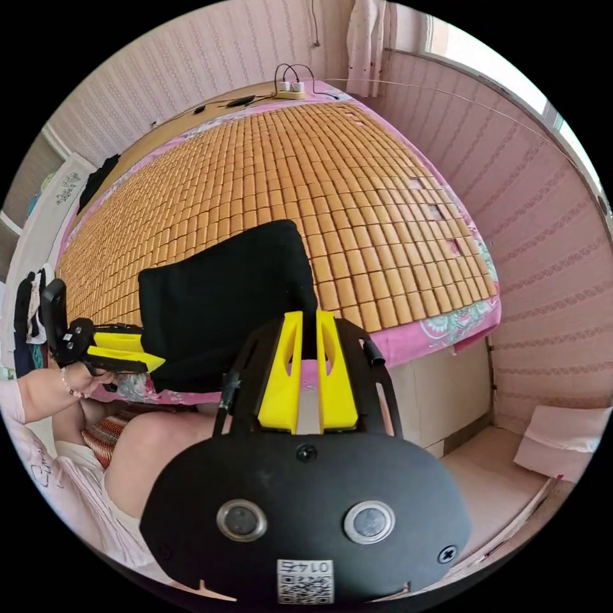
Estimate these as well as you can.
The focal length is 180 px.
The camera sees point x=435, y=278 at a depth of 23cm.
Seen from the camera, point x=414, y=322 lies at a depth of 23cm.
Comparing how far point x=166, y=200 and point x=421, y=244 are from the camera, the farther is point x=166, y=200.
Along the camera's viewing axis, point x=429, y=175 is 27cm out.
A straight line from point x=421, y=244 to point x=435, y=278 would be 6cm long.
From where the picture was taken, point x=382, y=180 is about 28cm away.
The distance between the lens and point x=432, y=189 is 26cm.
